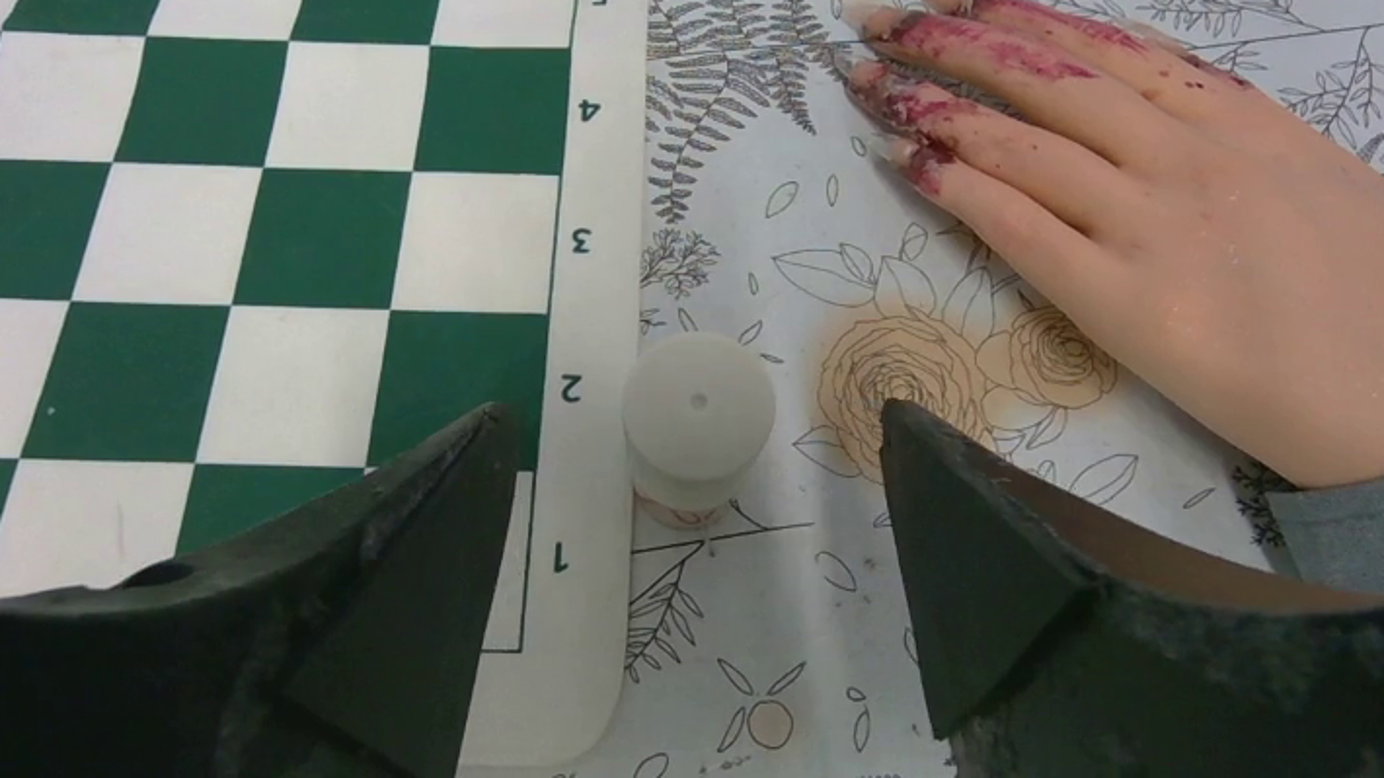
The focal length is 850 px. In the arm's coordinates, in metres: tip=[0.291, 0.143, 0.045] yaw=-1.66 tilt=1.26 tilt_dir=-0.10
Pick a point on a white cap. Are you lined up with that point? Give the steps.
White cap: pixel (700, 406)
Spot straight below the gripper: (695, 423)
Gap right in the picture: about 0.000 m
Gap up in the picture: about -0.004 m
Picture right, in the arm's axes = (cos(yaw), sin(yaw)) = (cos(-1.66), sin(-1.66)) = (-0.089, -0.996)
Picture up, in the arm's axes = (-sin(yaw), cos(yaw)) = (0.996, -0.089)
Move = gap right * picture right + gap up * picture up = 0.000 * (-0.089, -0.996) + (-0.004) * (0.996, -0.089) = (-0.004, 0.000) m
Target = tip + move = (0.291, 0.143) + (-0.004, 0.000) = (0.287, 0.143) m
Length of the move = sqrt((-0.004)^2 + 0.000^2) = 0.004 m
Lined up (within 0.02 m)? 0.004 < 0.02, so yes
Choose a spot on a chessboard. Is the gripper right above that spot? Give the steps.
Chessboard: pixel (258, 61)
Spot straight below the gripper: (695, 423)
Gap right in the picture: about -0.114 m
Gap up in the picture: about 0.106 m
Picture right, in the arm's axes = (cos(yaw), sin(yaw)) = (cos(-1.66), sin(-1.66)) = (-0.089, -0.996)
Picture up, in the arm's axes = (-sin(yaw), cos(yaw)) = (0.996, -0.089)
Move = gap right * picture right + gap up * picture up = -0.114 * (-0.089, -0.996) + 0.106 * (0.996, -0.089) = (0.116, 0.104) m
Target = tip + move = (0.291, 0.143) + (0.116, 0.104) = (0.407, 0.247) m
Length of the move = sqrt(0.116^2 + 0.104^2) = 0.156 m
Lined up (within 0.02 m)? 0.156 >= 0.02, so no
